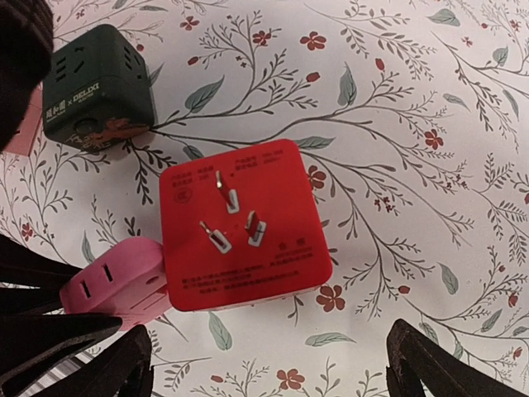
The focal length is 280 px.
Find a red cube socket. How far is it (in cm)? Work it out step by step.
Location: (243, 231)
Edges: (163, 244), (316, 210)
Span in the image = sqrt((316 - 163)^2 + (244 - 210)^2) = 157 px
Actual span: about 5.8 cm
Depth = focal length * actual span / span in the image = 280 * 5.8 / 157 = 10.3 cm
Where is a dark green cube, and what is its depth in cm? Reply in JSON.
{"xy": [96, 93], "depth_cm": 11.9}
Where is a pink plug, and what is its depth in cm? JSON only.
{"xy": [124, 284], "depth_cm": 9.0}
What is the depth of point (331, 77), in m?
0.169
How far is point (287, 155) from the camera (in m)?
0.108
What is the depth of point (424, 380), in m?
0.064
